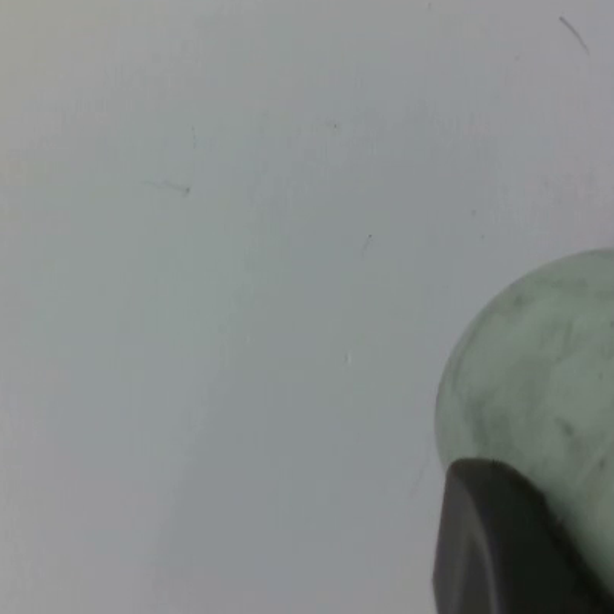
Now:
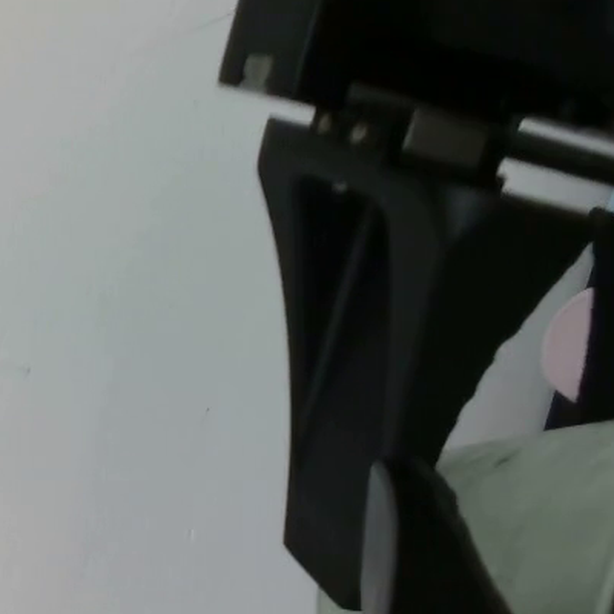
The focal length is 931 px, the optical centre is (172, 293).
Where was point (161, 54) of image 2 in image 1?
out of view
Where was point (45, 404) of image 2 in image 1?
[216, 209]
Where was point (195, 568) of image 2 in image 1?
[361, 378]
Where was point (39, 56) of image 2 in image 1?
out of view
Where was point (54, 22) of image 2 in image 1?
out of view
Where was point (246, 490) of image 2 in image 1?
[417, 304]
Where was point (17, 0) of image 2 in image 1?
out of view
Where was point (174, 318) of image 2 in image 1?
[351, 123]
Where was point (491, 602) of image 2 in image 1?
on the gripper
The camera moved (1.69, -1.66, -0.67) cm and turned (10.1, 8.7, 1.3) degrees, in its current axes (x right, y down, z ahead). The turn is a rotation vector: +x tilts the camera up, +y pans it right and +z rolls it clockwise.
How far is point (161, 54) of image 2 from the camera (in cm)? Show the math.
In image 1: out of view, so can't triangulate
Depth ≈ 53.8 cm
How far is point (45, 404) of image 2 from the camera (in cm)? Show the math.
In image 1: (216, 209)
Lens distortion: small
Without the rotation = (216, 209) rotated by (-10.1, -8.7, -1.3) degrees = (74, 374)
Parallax in y = 374 − 404 = -30 px
Pixels from centre = 374 − 293 = 81 px
Depth = (focal length × move down − pixels from centre × move ahead) / parallax = (931 × (-1.66) − 81 × (-0.67)) / (-30) = (-1545.46 − (-54.27)) / (-30) = -1491.19 / (-30) = 49.7 cm
